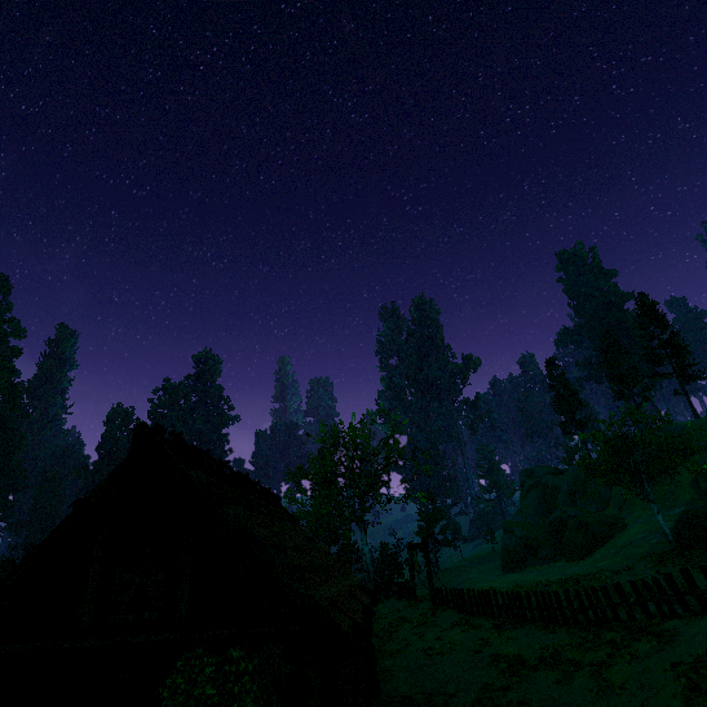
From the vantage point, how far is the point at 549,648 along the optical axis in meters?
16.3

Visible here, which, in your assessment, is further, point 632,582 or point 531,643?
point 531,643

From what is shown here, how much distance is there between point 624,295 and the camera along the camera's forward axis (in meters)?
75.6

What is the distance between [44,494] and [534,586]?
278 feet

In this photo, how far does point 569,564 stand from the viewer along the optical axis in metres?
40.6

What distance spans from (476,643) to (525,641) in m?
2.37

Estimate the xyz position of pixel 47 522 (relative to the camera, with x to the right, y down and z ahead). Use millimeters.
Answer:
(-55879, 30818, 73475)

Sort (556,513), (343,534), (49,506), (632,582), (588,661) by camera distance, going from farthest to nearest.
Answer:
1. (49,506)
2. (343,534)
3. (556,513)
4. (632,582)
5. (588,661)

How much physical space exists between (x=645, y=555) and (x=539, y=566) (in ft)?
47.1

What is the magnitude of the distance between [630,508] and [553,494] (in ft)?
41.2

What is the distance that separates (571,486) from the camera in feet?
180

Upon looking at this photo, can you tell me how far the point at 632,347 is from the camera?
7432cm

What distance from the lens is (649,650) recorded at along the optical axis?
12967 mm

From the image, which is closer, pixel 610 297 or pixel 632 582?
pixel 632 582

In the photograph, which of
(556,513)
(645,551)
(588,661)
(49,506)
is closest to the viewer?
(588,661)

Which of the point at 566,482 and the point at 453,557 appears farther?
the point at 453,557

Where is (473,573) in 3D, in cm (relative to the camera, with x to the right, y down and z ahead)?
(1504, 2769, 5340)

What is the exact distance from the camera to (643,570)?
2834 cm

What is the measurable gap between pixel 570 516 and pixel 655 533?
10297 mm

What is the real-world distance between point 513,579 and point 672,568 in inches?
592

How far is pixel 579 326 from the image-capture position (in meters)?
81.2

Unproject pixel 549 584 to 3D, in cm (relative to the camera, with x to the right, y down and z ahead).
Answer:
(1338, 1583, 2923)

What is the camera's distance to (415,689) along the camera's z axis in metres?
17.0
